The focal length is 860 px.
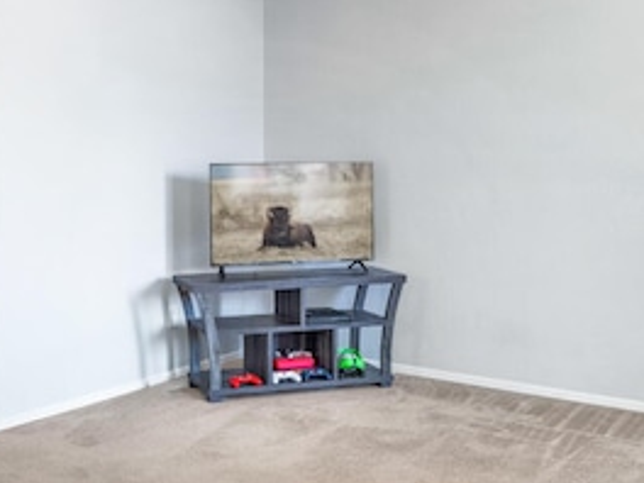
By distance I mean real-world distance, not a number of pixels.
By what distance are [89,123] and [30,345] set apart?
1.12 m

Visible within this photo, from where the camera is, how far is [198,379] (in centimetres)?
464

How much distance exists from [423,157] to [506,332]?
104 centimetres

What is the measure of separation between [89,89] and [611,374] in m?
2.92

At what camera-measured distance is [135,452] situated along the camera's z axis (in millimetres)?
3594

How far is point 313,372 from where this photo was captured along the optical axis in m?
4.74

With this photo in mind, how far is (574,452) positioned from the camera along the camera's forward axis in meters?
3.85

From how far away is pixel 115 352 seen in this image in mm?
4443

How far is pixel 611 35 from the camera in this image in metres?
4.37

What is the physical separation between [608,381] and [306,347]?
1.51 metres

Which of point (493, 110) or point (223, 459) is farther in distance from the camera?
point (493, 110)

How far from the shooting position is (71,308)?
4145mm

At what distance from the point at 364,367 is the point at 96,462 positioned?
1833 mm

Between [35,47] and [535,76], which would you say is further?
[535,76]

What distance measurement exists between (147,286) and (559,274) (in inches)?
84.1

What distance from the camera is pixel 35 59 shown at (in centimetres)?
383

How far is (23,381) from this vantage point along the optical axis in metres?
3.89

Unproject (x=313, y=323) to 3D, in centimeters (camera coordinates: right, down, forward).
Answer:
(-6, 43, 466)

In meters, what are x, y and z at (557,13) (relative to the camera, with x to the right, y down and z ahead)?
(1.17, -1.16, 4.49)

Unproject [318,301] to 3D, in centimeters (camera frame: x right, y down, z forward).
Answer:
(-4, 36, 536)

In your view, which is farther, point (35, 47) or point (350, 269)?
point (350, 269)
